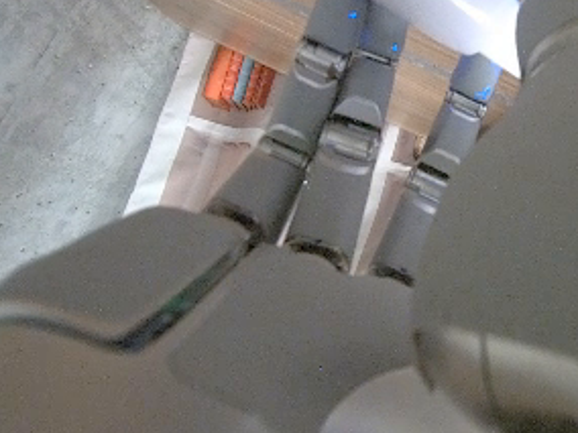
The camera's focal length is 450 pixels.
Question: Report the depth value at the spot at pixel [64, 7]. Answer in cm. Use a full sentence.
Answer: From where the picture was taken, the spot at pixel [64, 7] is about 64.5 cm away.

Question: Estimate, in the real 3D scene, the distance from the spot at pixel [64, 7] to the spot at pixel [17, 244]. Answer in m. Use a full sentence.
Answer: The estimated distance from the spot at pixel [17, 244] to the spot at pixel [64, 7] is 0.306 m.

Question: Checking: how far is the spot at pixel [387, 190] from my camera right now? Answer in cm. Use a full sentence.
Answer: From the viewpoint of this photo, the spot at pixel [387, 190] is 70.9 cm away.

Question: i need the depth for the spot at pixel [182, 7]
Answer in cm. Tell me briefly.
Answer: The depth of the spot at pixel [182, 7] is 69.3 cm.

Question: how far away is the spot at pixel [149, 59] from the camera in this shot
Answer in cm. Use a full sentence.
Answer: The spot at pixel [149, 59] is at a depth of 80.8 cm.

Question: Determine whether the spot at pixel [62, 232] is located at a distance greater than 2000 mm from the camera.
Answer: no

